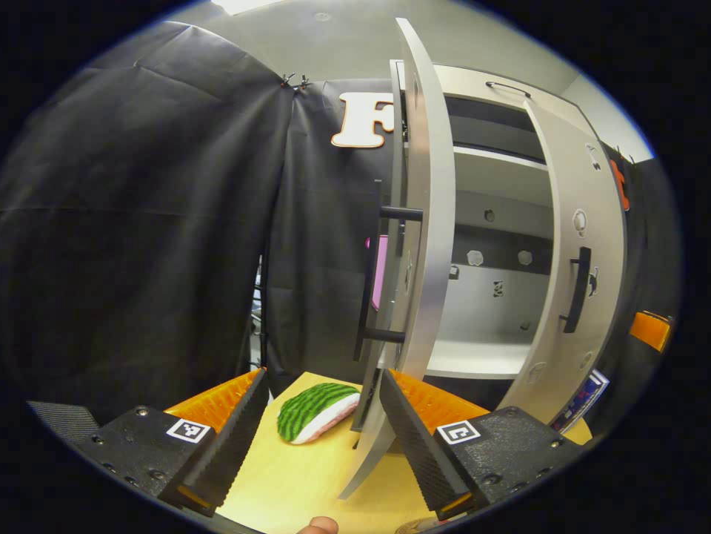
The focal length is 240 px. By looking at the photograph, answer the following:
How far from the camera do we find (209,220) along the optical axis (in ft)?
1.669

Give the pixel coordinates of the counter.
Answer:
(291, 482)

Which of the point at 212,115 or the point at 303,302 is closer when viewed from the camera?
the point at 212,115

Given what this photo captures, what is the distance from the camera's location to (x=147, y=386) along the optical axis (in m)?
0.317

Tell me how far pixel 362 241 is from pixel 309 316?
36.4 cm

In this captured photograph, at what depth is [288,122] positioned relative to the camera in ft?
2.490

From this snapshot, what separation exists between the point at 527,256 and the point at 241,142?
0.912 meters

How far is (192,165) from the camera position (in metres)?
0.418

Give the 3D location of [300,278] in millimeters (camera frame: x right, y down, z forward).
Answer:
(-194, 46, 818)

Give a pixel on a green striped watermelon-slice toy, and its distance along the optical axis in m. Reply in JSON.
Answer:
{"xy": [317, 411], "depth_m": 0.498}

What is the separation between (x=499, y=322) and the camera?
0.574 metres

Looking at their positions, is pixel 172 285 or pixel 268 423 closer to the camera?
pixel 172 285

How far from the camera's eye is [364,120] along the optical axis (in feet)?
2.328

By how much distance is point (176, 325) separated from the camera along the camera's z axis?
43.0 centimetres

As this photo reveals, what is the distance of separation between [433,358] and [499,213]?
48.0 cm

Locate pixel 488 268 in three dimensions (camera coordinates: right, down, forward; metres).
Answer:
(0.373, 0.002, 0.587)

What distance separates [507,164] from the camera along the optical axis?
14.41 inches

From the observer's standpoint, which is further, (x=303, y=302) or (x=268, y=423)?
(x=303, y=302)

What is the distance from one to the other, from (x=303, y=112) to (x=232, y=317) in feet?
3.114
